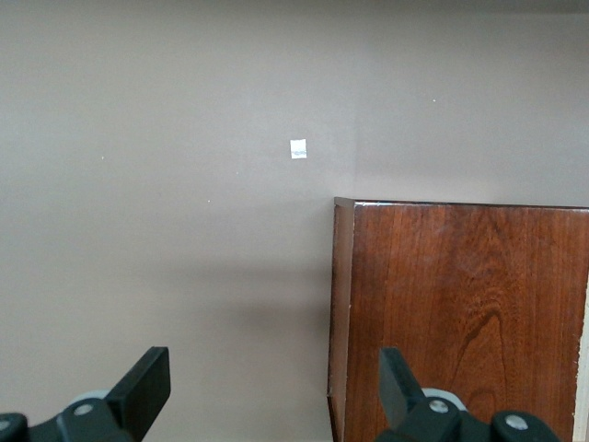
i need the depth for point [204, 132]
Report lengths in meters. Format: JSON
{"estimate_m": 0.563}

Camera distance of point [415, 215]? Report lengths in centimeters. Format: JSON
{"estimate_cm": 36.8}

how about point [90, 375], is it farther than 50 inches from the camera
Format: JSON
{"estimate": false}

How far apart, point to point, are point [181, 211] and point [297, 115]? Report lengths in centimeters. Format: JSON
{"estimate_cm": 24.0}

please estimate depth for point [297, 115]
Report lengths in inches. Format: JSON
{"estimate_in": 22.1}

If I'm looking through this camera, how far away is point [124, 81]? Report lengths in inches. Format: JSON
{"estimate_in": 21.8}

